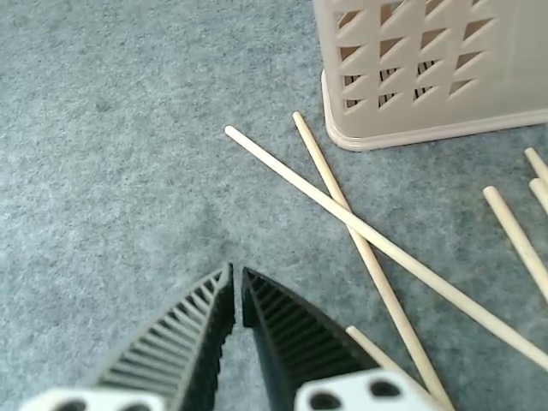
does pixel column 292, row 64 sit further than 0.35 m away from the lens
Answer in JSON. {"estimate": false}
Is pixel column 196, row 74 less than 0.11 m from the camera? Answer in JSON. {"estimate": false}
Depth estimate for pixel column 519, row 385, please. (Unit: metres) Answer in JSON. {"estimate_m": 0.142}
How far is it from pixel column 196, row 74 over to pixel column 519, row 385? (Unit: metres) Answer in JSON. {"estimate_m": 0.242}
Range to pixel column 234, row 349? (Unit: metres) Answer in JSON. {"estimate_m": 0.173}
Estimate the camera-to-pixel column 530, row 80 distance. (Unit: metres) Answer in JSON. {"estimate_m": 0.166}
